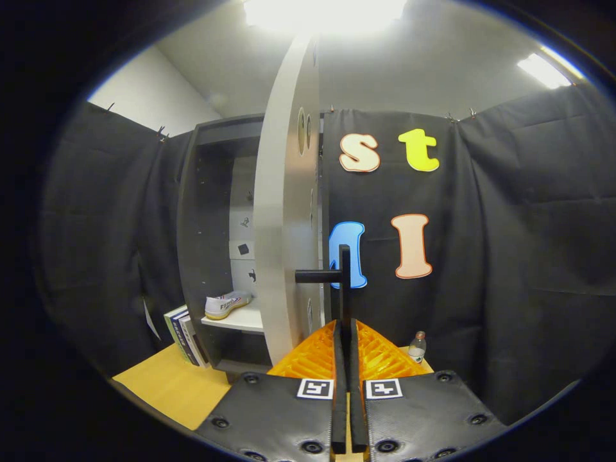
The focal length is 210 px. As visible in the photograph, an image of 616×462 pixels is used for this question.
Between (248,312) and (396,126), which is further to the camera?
(396,126)

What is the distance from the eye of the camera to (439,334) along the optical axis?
0.829ft

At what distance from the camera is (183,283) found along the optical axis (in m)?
0.152

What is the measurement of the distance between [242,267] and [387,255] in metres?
0.191

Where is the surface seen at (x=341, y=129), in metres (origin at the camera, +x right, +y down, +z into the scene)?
(0.042, -0.176, 0.282)

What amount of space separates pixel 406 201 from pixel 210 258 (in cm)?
26.1

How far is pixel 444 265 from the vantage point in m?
0.258

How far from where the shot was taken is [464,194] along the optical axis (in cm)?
25.5

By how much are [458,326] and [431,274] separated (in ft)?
0.414

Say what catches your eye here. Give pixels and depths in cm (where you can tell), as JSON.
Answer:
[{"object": "black bar handle", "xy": [343, 273]}, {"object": "white shelf", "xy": [240, 321], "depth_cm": 16.3}, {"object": "small bottle", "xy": [417, 346]}, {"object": "dark shoe cabinet", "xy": [215, 212]}, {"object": "yellow-brown floor", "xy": [171, 385]}]

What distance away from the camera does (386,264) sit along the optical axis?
0.275 meters

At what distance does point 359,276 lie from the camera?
276 millimetres

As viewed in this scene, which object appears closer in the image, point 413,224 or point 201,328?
point 201,328

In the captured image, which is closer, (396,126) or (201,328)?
(201,328)

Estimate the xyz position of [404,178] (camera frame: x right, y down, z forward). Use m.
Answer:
(0.136, -0.089, 0.273)

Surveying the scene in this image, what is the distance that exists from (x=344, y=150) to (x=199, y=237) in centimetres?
23.1

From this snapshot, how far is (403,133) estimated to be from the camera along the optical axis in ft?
0.895

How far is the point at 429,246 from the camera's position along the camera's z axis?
0.871 ft
